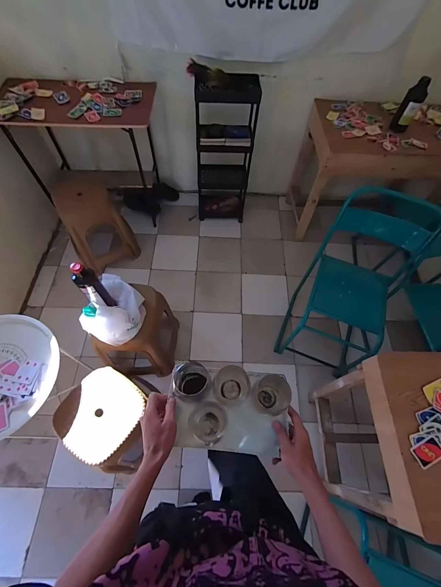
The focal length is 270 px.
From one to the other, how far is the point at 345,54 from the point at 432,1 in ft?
1.164

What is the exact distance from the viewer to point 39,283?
5.596 ft

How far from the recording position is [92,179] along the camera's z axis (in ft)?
4.633

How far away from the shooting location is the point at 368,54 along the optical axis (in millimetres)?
1374

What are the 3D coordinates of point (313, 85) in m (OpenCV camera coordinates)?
(0.502, -1.128, 1.486)

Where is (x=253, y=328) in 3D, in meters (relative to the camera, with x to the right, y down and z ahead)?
(0.192, 0.207, 1.586)

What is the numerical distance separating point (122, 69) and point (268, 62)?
746mm

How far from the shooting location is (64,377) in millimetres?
1374

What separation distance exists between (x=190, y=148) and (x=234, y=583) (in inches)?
78.28

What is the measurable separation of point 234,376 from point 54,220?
1775mm

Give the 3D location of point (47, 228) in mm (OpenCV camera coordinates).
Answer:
(-1115, -417, 1753)

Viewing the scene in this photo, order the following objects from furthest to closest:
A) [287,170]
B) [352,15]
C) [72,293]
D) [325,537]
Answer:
[287,170] > [72,293] > [352,15] > [325,537]

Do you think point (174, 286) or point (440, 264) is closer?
point (440, 264)

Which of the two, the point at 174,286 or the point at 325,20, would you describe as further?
the point at 174,286

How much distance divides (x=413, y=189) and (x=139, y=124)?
1686 millimetres

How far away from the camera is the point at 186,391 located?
24.55 inches

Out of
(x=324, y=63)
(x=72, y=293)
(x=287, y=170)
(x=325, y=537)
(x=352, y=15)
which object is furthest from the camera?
(x=287, y=170)

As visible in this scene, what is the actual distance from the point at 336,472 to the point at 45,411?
137.7cm

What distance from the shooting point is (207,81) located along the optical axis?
134.1 centimetres

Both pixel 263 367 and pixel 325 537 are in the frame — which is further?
pixel 263 367

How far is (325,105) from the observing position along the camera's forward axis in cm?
150.6

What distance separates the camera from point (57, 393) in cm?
133.4

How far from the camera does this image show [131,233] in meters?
1.710
